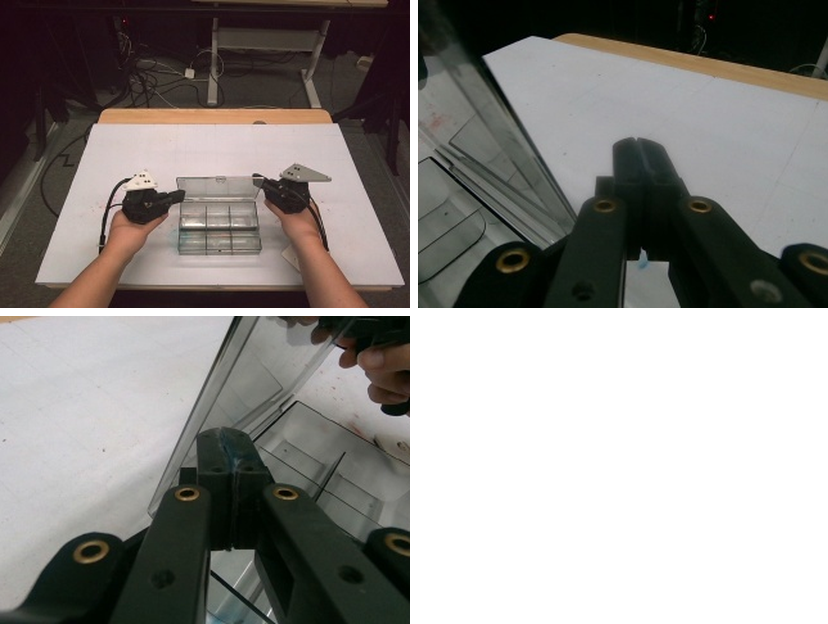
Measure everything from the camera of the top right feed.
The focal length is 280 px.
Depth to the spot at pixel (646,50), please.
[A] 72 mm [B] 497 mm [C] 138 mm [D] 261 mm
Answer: B
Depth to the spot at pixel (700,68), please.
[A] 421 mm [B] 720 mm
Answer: A
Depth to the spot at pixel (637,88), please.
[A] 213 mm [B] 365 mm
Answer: B
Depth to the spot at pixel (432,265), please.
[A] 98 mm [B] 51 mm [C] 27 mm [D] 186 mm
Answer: D
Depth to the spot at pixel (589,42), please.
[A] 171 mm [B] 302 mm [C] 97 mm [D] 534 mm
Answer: D
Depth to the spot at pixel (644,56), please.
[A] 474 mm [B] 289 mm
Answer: A
